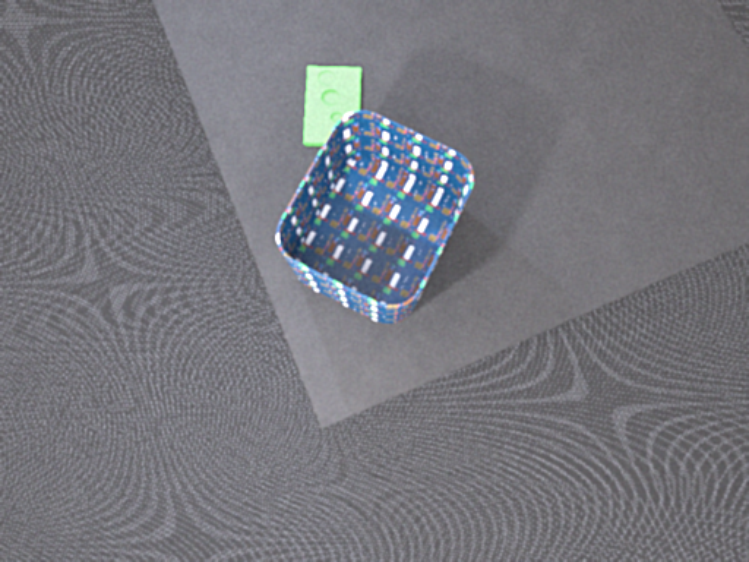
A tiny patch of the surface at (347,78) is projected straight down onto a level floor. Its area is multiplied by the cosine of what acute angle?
~0 deg
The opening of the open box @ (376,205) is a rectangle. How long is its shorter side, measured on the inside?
~0.254 metres
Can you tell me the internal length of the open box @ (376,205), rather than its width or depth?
~0.292 metres
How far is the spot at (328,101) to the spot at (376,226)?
~0.294 metres
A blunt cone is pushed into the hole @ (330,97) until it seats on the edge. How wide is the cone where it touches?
~0.039 metres
